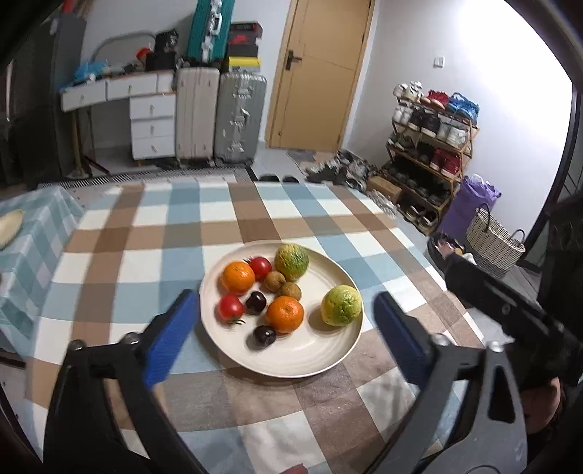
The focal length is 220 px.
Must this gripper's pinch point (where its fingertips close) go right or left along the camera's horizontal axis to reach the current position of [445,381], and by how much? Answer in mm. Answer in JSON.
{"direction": "right", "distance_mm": 45}

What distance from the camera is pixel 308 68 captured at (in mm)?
1790

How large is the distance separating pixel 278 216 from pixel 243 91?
4.387 ft

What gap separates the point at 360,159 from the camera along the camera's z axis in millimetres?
2074

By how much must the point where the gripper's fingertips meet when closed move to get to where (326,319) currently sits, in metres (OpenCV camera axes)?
(0.046, 0.069, 0.108)

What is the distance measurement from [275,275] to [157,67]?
1667mm

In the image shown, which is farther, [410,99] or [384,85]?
[384,85]

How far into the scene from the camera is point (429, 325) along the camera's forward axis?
271 millimetres

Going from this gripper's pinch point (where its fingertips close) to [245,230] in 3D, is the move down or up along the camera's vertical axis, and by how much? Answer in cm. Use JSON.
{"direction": "up", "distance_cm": 3.0}

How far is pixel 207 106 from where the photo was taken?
1.338 meters

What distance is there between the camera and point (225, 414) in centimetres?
15.1

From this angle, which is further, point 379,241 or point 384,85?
point 384,85

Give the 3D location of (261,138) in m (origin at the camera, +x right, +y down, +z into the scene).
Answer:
(-0.254, -0.908, 2.145)

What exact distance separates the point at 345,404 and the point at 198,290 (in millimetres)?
223

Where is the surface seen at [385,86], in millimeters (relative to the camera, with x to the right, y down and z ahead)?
(998, -1419, 1765)

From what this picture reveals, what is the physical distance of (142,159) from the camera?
1.434 metres

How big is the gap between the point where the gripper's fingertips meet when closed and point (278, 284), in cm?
14.6

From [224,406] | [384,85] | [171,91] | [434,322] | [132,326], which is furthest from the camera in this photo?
[384,85]

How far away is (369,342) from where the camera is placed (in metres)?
0.243

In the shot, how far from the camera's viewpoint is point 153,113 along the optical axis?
1.217 meters

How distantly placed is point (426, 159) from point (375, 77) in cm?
125.6

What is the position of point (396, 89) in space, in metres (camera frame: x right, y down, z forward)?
(0.866, -1.089, 1.351)

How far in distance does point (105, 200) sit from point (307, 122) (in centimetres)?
219.0

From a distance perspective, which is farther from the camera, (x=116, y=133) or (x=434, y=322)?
(x=116, y=133)

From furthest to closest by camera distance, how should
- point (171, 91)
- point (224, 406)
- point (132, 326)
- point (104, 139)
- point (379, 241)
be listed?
point (104, 139), point (171, 91), point (379, 241), point (132, 326), point (224, 406)

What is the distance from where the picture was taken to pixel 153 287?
24.9cm

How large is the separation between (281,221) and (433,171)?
134.7 centimetres
